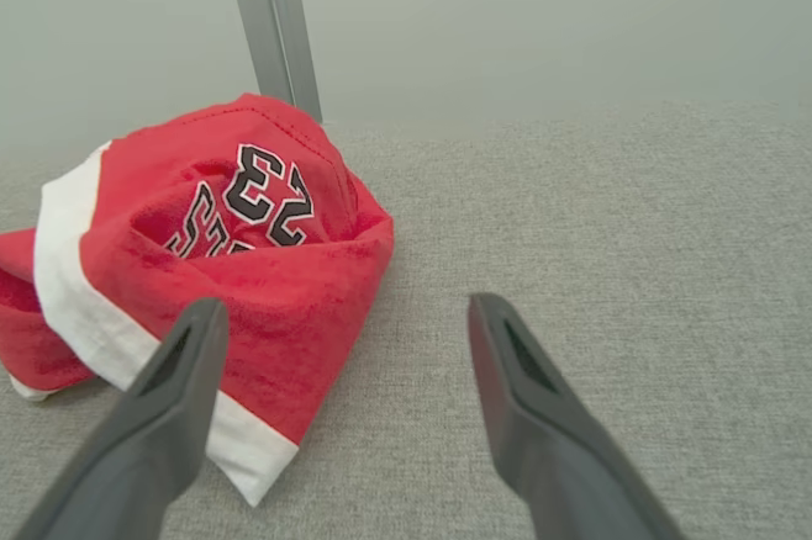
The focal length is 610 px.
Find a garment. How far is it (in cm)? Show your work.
Position in the image: (217, 207)
Endpoints: (42, 195), (352, 343)
Span in the image = √((352 − 42)² + (343 − 195)²) = 344 px
Actual span ≈ 11.9 cm
Distance = focal length × actual span / span in the image = 610 × 11.9 / 344 = 21.1 cm
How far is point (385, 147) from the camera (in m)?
0.383
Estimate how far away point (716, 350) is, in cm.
20.8
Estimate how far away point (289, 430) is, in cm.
18.9
